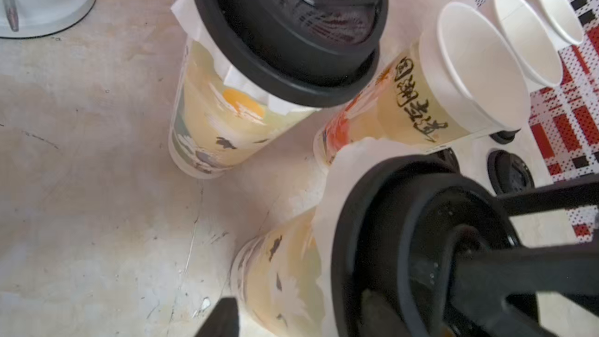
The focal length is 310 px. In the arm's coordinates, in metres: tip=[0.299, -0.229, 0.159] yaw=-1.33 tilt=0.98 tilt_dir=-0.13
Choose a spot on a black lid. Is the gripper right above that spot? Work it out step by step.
Black lid: pixel (401, 225)
Going straight down, the gripper lands at: (191, 294)
Error right in the picture ≈ 0.022 m
Error up in the picture ≈ 0.022 m
Picture right, in the arm's axes = (cos(yaw), sin(yaw)) = (cos(-1.33), sin(-1.33)) = (0.238, -0.971)
Picture up, in the arm's axes = (-sin(yaw), cos(yaw)) = (0.971, 0.238)
Move = error right · picture right + error up · picture up = 0.022 · (0.238, -0.971) + 0.022 · (0.971, 0.238) = (0.027, -0.016) m
Target = tip + move = (0.299, -0.229) + (0.027, -0.016) = (0.326, -0.245) m
Distance to move = √(0.027² + (-0.016)²) = 0.031 m
Lined up (within 0.02 m)? 0.031 ≥ 0.02, so no
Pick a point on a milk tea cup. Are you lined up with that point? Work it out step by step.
Milk tea cup: pixel (280, 274)
Going straight down, the gripper lands at: (191, 294)
Error right in the picture ≈ 0.014 m
Error up in the picture ≈ 0.011 m
Picture right, in the arm's axes = (cos(yaw), sin(yaw)) = (cos(-1.33), sin(-1.33)) = (0.238, -0.971)
Picture up, in the arm's axes = (-sin(yaw), cos(yaw)) = (0.971, 0.238)
Move = error right · picture right + error up · picture up = 0.014 · (0.238, -0.971) + 0.011 · (0.971, 0.238) = (0.014, -0.011) m
Target = tip + move = (0.299, -0.229) + (0.014, -0.011) = (0.313, -0.240) m
Distance to move = √(0.014² + (-0.011)²) = 0.018 m
Lined up (within 0.02 m)? 0.018 < 0.02, so yes
